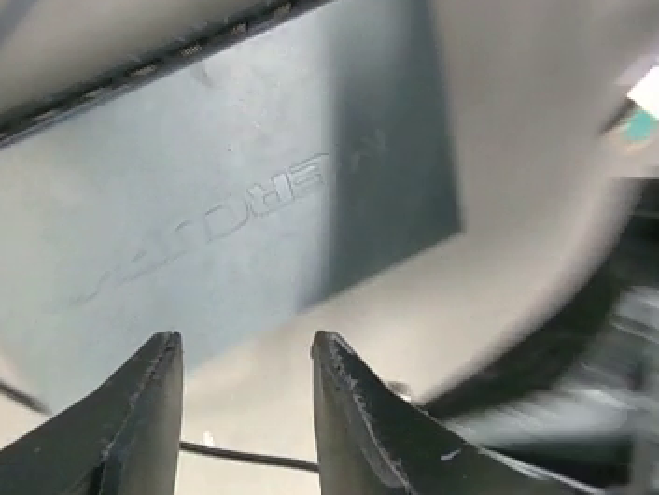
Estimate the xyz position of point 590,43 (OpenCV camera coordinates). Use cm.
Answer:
(9.5, -7.4, 27.9)

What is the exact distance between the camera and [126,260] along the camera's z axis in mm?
211

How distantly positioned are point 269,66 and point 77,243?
74mm

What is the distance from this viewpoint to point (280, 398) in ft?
1.00

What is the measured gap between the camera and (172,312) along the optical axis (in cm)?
22.7

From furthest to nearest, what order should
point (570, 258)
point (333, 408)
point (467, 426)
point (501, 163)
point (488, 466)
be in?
point (570, 258) > point (501, 163) > point (467, 426) > point (333, 408) > point (488, 466)

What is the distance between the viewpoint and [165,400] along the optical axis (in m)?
0.11

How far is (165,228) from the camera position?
212 mm

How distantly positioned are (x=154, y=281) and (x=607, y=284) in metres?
0.13

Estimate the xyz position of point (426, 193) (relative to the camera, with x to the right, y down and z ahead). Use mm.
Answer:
(31, -18, 247)

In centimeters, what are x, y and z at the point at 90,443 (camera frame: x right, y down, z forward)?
(-2.9, 2.4, 8.5)

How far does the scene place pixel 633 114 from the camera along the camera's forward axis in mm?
305

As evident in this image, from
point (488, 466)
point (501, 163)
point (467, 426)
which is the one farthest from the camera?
point (501, 163)

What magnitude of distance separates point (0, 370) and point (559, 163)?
22.7 centimetres

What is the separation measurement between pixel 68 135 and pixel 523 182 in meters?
0.18

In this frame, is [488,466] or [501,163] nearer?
[488,466]

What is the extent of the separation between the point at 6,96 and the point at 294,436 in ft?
0.63

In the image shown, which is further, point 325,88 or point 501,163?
point 501,163

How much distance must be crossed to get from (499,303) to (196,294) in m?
0.16

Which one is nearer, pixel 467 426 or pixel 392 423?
pixel 392 423

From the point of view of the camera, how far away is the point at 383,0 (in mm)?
206

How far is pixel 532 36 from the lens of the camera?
26.7 cm

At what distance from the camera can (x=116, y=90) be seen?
0.19 metres
